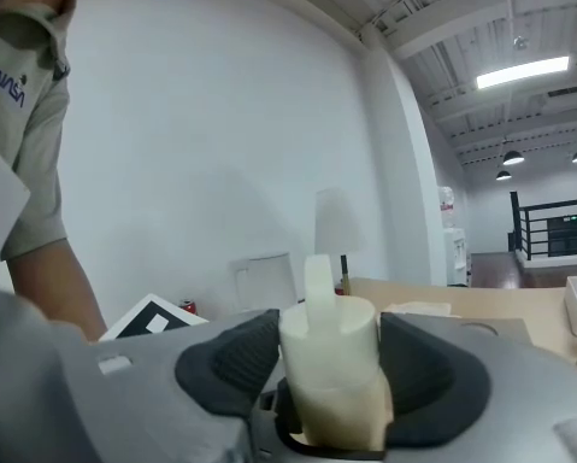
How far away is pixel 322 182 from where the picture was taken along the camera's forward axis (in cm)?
79.2

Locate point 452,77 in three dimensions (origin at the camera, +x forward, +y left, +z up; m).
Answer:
(1.272, -1.968, 2.002)

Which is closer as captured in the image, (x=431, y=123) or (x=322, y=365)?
(x=322, y=365)

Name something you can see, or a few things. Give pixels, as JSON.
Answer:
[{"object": "lid", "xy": [331, 343]}]

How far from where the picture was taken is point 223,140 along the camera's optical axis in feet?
1.896

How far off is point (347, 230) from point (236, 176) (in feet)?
1.337

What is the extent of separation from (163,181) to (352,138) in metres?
0.949

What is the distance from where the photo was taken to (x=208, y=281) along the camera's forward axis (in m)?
0.528

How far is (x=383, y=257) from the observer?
1.021 meters

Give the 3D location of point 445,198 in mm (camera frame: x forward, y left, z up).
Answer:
(1289, -1442, 311)

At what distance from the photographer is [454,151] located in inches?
111.58

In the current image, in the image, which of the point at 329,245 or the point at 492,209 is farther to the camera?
the point at 492,209

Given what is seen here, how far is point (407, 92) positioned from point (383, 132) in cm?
53.4

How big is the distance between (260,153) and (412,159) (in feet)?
3.158

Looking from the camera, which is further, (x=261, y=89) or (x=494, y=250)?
(x=494, y=250)

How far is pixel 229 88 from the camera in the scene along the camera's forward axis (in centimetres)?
58.5

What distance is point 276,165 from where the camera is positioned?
678 millimetres

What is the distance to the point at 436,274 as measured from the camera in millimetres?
996
